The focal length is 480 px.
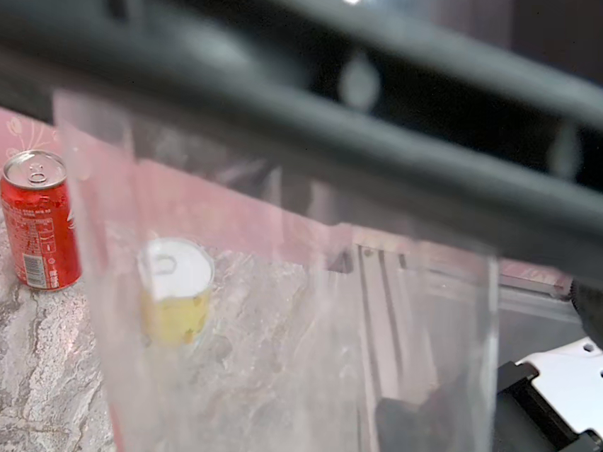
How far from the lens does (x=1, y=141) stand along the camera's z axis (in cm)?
53.1

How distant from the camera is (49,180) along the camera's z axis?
0.388 metres

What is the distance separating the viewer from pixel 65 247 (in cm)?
42.1

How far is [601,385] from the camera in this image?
0.952 feet

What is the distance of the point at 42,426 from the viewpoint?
1.115 ft

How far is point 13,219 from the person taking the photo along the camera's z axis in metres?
0.388

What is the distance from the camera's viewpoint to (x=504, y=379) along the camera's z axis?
29.5 cm
